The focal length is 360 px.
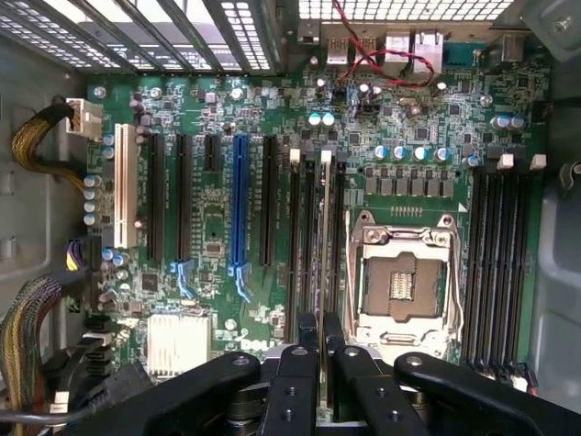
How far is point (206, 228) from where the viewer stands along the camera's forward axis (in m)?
0.261

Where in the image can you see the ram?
(325, 258)

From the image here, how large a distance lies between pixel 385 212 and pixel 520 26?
0.441 feet

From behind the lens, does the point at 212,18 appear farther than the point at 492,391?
Yes

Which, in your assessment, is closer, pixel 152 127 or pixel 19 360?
pixel 19 360

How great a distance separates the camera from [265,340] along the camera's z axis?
0.263 m

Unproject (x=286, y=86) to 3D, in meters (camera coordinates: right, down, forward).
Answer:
(-0.003, -0.092, 0.253)

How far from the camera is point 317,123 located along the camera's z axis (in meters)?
0.244

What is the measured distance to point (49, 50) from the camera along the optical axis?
0.717 ft

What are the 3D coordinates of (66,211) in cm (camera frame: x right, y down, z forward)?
(-15.8, -0.5, 25.2)

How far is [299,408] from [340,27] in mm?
212

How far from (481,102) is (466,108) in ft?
0.033

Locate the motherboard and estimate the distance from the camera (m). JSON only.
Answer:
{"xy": [207, 227], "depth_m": 0.261}

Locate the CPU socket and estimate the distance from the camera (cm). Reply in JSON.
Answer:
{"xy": [400, 290], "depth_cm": 25.2}

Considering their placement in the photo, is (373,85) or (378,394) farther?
(373,85)

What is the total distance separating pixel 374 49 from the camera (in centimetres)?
23.1

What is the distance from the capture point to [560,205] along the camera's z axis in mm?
233

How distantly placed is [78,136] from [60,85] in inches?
1.36

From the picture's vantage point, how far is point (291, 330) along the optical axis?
25.9 centimetres

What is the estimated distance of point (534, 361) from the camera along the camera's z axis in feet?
0.804
